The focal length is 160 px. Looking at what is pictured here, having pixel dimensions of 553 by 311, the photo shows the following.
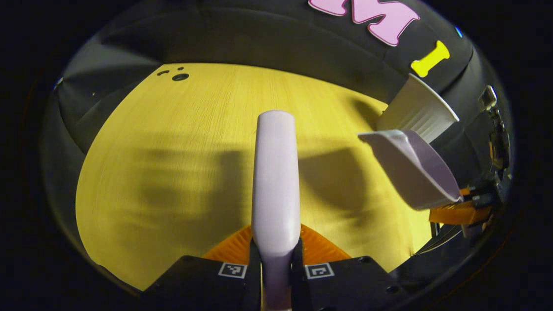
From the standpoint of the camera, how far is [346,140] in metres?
0.372

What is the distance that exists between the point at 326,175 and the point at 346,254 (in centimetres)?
21.8

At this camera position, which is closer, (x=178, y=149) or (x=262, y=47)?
(x=178, y=149)

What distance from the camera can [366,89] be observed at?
54.4 cm

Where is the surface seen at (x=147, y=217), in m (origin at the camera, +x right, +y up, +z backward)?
(-0.193, -0.107, -0.160)

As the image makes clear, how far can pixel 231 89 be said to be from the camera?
373 millimetres

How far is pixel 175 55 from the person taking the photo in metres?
0.362

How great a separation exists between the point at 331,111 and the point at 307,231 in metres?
0.405

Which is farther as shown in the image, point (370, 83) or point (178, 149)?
point (370, 83)

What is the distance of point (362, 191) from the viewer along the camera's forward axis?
0.293 m

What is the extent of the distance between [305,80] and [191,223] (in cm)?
57.8

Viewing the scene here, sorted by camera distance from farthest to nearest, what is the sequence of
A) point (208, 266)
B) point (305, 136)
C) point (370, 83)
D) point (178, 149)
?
point (370, 83)
point (305, 136)
point (178, 149)
point (208, 266)

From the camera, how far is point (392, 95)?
21.51 inches

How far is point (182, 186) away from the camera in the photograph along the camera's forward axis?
20.8 centimetres

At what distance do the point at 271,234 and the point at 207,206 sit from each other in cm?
14.2

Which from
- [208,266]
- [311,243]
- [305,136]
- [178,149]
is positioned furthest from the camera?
[305,136]

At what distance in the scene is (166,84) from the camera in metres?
0.330

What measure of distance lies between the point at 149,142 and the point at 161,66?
427mm

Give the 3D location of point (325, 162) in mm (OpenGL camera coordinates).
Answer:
(101, -17, -311)

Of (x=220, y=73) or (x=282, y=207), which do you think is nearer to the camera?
(x=282, y=207)

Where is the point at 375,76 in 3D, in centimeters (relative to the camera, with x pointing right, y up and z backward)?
(39.4, 35.5, -46.1)

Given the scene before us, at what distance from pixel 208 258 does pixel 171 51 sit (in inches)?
25.24

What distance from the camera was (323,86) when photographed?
1.695 feet
